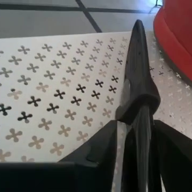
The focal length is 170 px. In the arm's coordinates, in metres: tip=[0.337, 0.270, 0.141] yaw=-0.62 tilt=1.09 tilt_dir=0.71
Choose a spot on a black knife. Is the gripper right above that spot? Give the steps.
Black knife: at (139, 90)
Going straight down, the gripper lands at: (137, 127)
Gap right in the image ≈ -0.008 m
Gap up in the image ≈ 0.011 m
Image right, in the arm's axes = (cos(yaw), sin(yaw)) = (cos(-0.62), sin(-0.62)) = (0.814, -0.581)
Image up, in the arm's axes = (-sin(yaw), cos(yaw)) = (0.581, 0.814)
Move = gap right × image right + gap up × image up = -0.008 × (0.814, -0.581) + 0.011 × (0.581, 0.814) = (0.000, 0.014) m
New position = tip + move = (0.337, 0.270) + (0.000, 0.014) = (0.337, 0.284) m
Distance to move = √(0.000² + 0.014²) = 0.014 m
Lined up (within 0.02 m)? 0.014 < 0.02, so yes
